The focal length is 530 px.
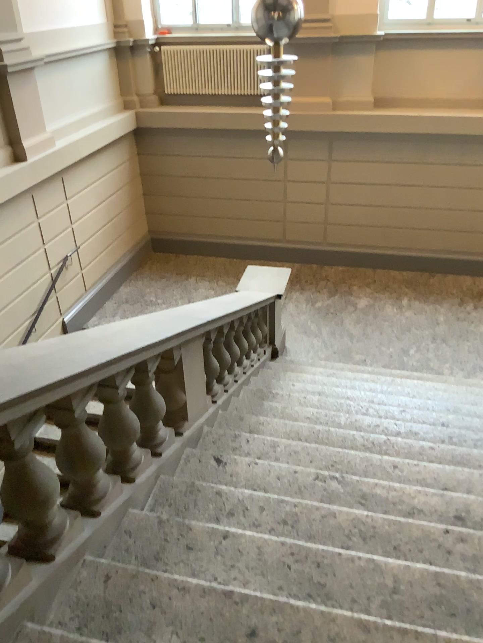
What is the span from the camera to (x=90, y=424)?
6.78ft

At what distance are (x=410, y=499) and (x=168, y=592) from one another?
134 cm

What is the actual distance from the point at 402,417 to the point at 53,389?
2.96 m

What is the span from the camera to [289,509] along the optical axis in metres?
2.45

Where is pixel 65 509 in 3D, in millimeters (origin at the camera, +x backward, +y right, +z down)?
(-1960, -644, 719)

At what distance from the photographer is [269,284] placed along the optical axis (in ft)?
14.6

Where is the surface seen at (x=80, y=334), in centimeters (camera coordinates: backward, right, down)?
(-204, -61, 7)

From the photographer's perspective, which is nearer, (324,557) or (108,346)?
(108,346)

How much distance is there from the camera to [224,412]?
3.68 m

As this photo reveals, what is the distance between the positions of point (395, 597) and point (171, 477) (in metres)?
1.20

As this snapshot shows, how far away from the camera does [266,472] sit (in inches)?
111

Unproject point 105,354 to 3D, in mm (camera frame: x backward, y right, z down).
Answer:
(-1880, -475, 140)

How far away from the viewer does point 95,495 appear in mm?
2133

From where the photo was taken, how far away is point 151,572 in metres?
1.90

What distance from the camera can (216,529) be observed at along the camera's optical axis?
2.21 metres

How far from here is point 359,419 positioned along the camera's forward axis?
3768 millimetres

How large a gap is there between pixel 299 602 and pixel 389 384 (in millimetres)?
3280

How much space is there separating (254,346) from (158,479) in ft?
7.90

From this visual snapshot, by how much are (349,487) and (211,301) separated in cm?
144
